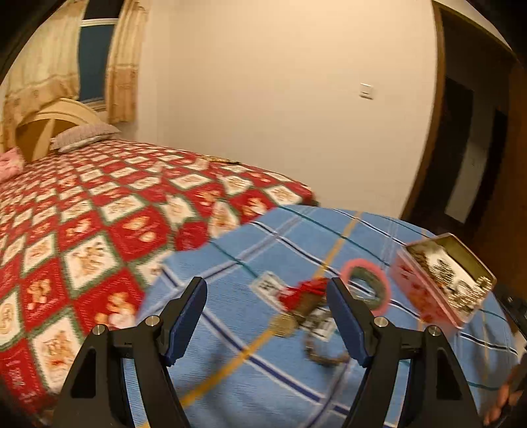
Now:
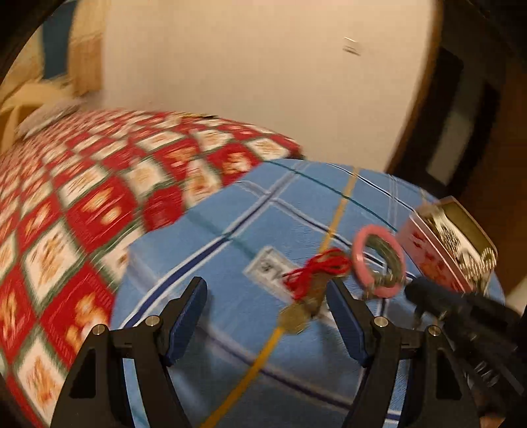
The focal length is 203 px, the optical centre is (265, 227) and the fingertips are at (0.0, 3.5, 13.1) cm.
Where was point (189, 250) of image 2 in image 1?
[206, 268]
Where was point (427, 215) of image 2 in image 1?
[418, 250]
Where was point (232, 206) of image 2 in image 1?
[245, 240]
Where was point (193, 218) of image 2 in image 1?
[212, 245]
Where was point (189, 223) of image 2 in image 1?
[209, 248]
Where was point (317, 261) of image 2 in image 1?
[308, 285]
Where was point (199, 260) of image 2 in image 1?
[213, 276]
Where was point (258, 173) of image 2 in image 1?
[269, 216]
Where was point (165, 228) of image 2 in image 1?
[189, 250]
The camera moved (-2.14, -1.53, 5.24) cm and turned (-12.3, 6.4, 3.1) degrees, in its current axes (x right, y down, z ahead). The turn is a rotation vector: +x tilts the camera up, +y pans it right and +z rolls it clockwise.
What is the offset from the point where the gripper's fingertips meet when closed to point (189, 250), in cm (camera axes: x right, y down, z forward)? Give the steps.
Match in image 1: (206, 268)
Lens distortion: small
Without the rotation = (206, 268) rotated by (12.3, -6.4, -3.1) degrees = (183, 228)
Parallax in y = 228 - 250 = -22 px
Pixels from centre = 228 - 227 = 1 px
Depth = (focal length × move down - pixels from centre × move ahead) / parallax = (203 × (-1.53) - 1 × 5.24) / (-22) = (-310.59 - 5.24) / (-22) = -315.83 / (-22) = 14.4 cm
Right of the camera ≈ -5.7 cm
Down from the camera ≈ 1.7 cm
From the fingertips = (right, down, depth) - fingertips = (-5.7, 1.7, 14.4) - (0.0, 3.5, 13.1) = (-5.7, -1.8, 1.3) cm
Is that point where the fingertips would close? no
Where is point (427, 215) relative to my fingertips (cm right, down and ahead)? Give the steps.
Match in image 1: (418, 250)
Lens distortion: too large to triangulate
Estimated depth ≈ 21.7 cm
Right of the camera ≈ 22.5 cm
Down from the camera ≈ -1.7 cm
From the fingertips = (right, down, depth) - fingertips = (22.5, -1.7, 21.7) - (0.0, 3.5, 13.1) = (22.5, -5.2, 8.6) cm
Is that point where the fingertips would close? no
